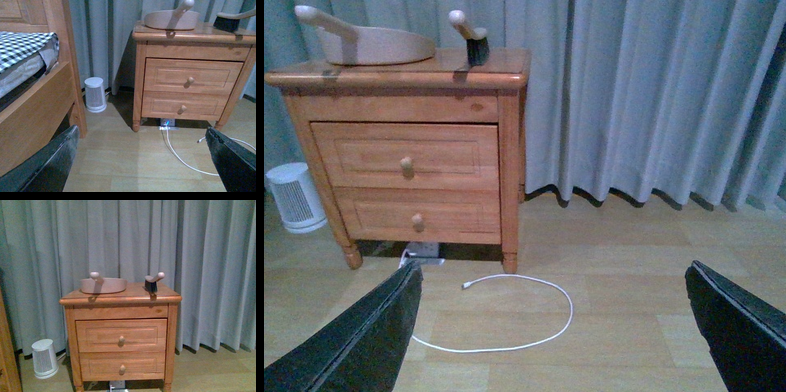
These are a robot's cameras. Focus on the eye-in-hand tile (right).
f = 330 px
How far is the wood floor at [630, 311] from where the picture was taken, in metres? 0.774m
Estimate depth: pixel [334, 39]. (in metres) 0.628m
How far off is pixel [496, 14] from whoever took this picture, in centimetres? 91.9cm
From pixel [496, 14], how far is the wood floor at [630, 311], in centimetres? 87.6cm
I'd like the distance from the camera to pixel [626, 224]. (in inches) 42.6in
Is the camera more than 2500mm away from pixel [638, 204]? No
